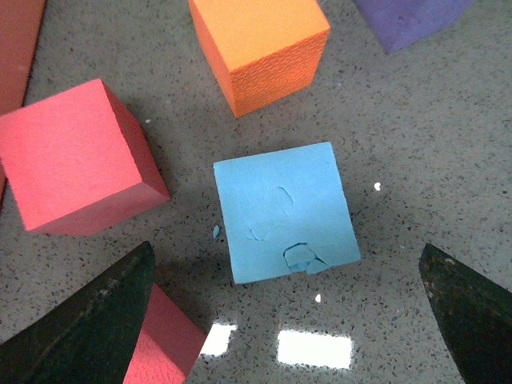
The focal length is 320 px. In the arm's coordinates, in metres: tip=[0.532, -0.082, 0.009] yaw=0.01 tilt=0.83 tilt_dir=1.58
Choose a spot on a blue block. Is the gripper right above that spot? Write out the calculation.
Blue block: at (289, 224)
Going straight down, the gripper lands at: (274, 272)
Offset right in the picture ≈ 0.007 m
Offset up in the picture ≈ 0.021 m
Picture right, in the arm's axes = (cos(yaw), sin(yaw)) = (cos(0.01), sin(0.01)) = (1.000, 0.010)
Picture up, in the arm's axes = (-sin(yaw), cos(yaw)) = (-0.010, 1.000)
Move = offset right * picture right + offset up * picture up = 0.007 * (1.000, 0.010) + 0.021 * (-0.010, 1.000) = (0.007, 0.021) m
Target = tip + move = (0.532, -0.082) + (0.007, 0.021) = (0.539, -0.061) m
Distance to move = sqrt(0.007^2 + 0.021^2) = 0.022 m
Lined up (within 0.02 m)? 0.022 >= 0.02, so no
